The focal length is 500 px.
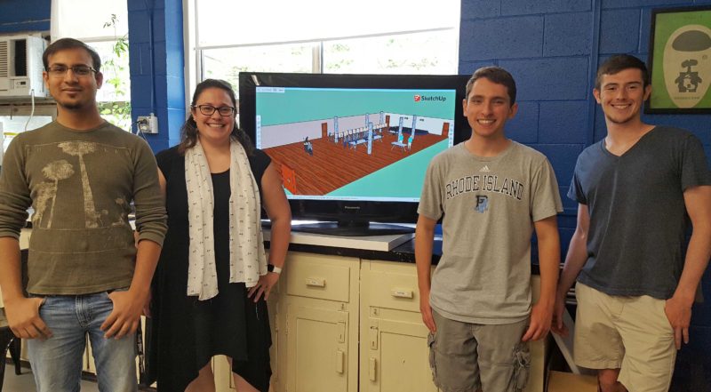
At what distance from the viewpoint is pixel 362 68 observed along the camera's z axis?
9.45 feet

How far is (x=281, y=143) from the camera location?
233 cm

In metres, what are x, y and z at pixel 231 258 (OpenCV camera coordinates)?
(-0.45, 0.23, 1.84)

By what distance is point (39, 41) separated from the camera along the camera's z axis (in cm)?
354

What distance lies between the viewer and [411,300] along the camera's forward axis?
1.98m

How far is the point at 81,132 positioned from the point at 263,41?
5.71ft

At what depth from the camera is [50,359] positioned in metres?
1.49

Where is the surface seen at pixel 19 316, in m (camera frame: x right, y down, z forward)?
(-0.95, 0.34, 1.43)

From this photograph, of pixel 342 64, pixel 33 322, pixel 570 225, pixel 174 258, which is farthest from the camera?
pixel 342 64

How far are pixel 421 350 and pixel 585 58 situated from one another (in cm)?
148

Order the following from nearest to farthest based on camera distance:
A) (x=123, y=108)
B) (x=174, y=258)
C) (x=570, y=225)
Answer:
(x=174, y=258)
(x=570, y=225)
(x=123, y=108)

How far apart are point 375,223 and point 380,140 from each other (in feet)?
1.46

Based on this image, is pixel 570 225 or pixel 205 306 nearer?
pixel 205 306

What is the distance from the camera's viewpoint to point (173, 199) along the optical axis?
72.1 inches

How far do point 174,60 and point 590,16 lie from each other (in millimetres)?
2362

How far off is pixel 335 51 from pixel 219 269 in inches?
62.7

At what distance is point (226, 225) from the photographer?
185 cm

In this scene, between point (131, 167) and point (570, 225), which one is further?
point (570, 225)

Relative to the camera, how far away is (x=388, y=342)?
202cm

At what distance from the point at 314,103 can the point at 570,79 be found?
1.17m

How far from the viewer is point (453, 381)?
1661mm

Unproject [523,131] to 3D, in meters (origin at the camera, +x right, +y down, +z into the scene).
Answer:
(0.79, -0.31, 2.38)

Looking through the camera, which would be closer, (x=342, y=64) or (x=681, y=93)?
(x=681, y=93)
